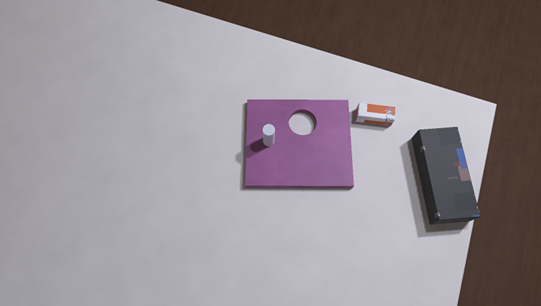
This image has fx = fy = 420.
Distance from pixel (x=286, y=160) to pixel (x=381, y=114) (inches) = 6.9
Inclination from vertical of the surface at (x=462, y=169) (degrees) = 90
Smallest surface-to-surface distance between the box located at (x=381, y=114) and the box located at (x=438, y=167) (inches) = 1.5
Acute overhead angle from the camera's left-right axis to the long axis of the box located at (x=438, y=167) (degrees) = 85
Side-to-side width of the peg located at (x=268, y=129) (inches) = 0.7
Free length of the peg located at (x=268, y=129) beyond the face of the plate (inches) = 1.9
